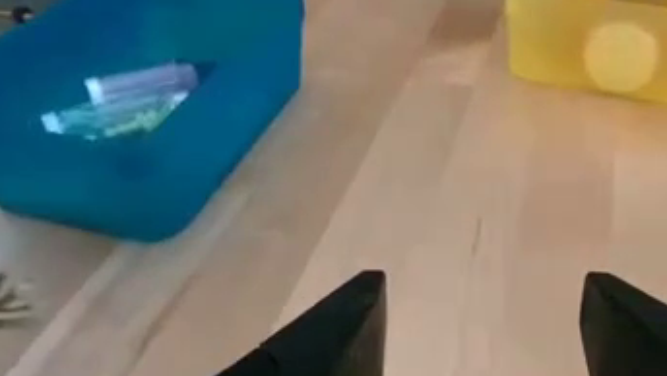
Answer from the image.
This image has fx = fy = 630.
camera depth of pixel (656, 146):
36 cm
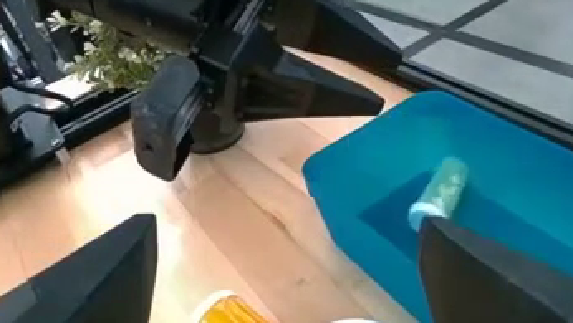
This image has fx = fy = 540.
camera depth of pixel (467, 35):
217 cm
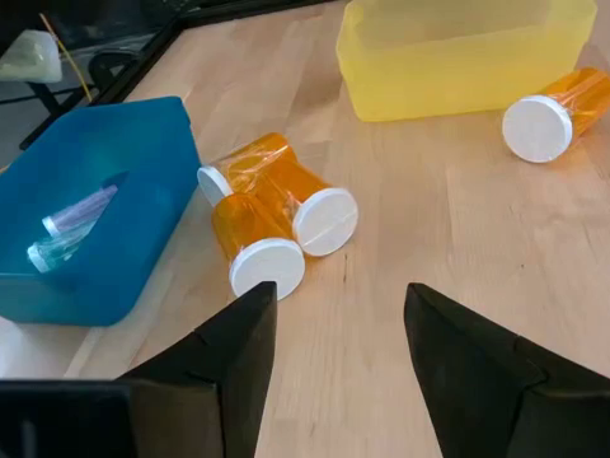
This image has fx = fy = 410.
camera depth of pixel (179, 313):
27 cm
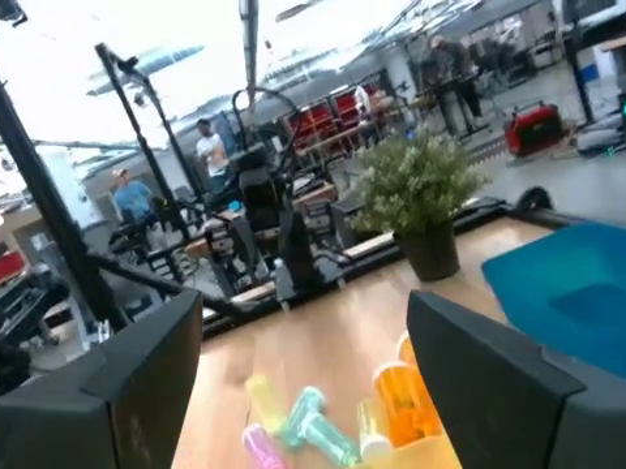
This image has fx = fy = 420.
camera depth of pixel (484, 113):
504 cm
